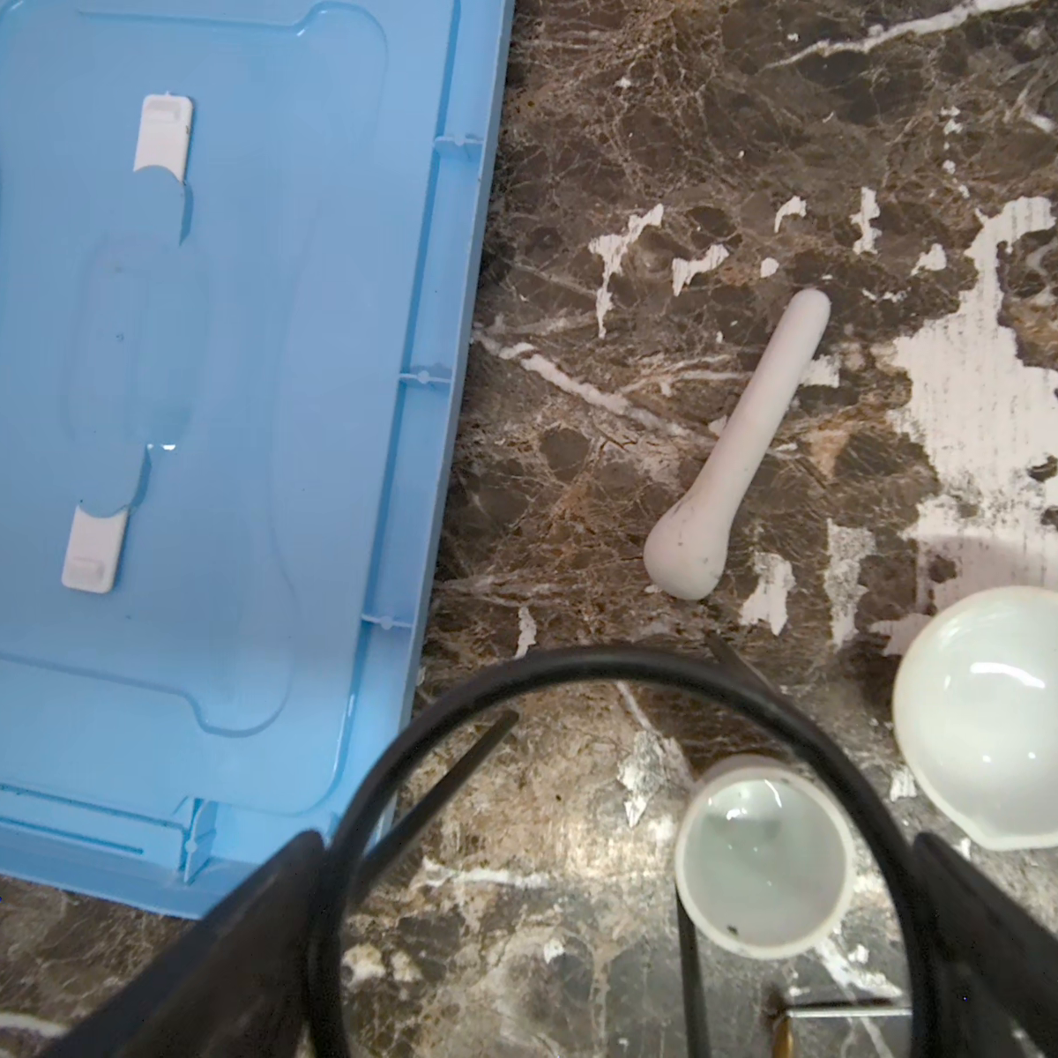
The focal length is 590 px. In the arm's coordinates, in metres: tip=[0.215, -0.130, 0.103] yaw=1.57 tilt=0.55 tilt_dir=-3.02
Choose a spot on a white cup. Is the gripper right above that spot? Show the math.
White cup: at (764, 850)
Spot straight below the gripper: (629, 722)
Gap right in the image ≈ 0.037 m
Gap up in the image ≈ -0.023 m
Image right, in the arm's axes = (cos(yaw), sin(yaw)) = (cos(1.57), sin(1.57)) = (0.001, 1.000)
Image up, in the arm's axes = (-sin(yaw), cos(yaw)) = (-1.000, 0.001)
Move = gap right · image right + gap up · image up = 0.037 · (0.001, 1.000) + (-0.023) · (-1.000, 0.001) = (0.023, 0.037) m
Target = tip + move = (0.215, -0.130) + (0.023, 0.037) = (0.238, -0.093) m
Distance to move = √(0.023² + 0.037²) = 0.044 m
Lined up (within 0.02 m)? 0.044 ≥ 0.02, so no
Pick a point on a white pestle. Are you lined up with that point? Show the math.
White pestle: at (688, 538)
Spot straight below the gripper: (629, 722)
Gap right in the image ≈ 0.019 m
Gap up in the image ≈ 0.054 m
Image right, in the arm's axes = (cos(yaw), sin(yaw)) = (cos(1.57), sin(1.57)) = (0.001, 1.000)
Image up, in the arm's axes = (-sin(yaw), cos(yaw)) = (-1.000, 0.001)
Move = gap right · image right + gap up · image up = 0.019 · (0.001, 1.000) + 0.054 · (-1.000, 0.001) = (-0.054, 0.019) m
Target = tip + move = (0.215, -0.130) + (-0.054, 0.019) = (0.161, -0.111) m
Distance to move = √((-0.054)² + 0.019²) = 0.057 m
Lined up (within 0.02 m)? 0.057 ≥ 0.02, so no
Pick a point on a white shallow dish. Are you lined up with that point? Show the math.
White shallow dish: at (1023, 696)
Spot straight below the gripper: (629, 722)
Gap right in the image ≈ 0.111 m
Gap up in the image ≈ 0.012 m
Image right, in the arm's axes = (cos(yaw), sin(yaw)) = (cos(1.57), sin(1.57)) = (0.001, 1.000)
Image up, in the arm's axes = (-sin(yaw), cos(yaw)) = (-1.000, 0.001)
Move = gap right · image right + gap up · image up = 0.111 · (0.001, 1.000) + 0.012 · (-1.000, 0.001) = (-0.012, 0.111) m
Target = tip + move = (0.215, -0.130) + (-0.012, 0.111) = (0.203, -0.019) m
Distance to move = √((-0.012)² + 0.111²) = 0.112 m
Lined up (within 0.02 m)? 0.112 ≥ 0.02, so no
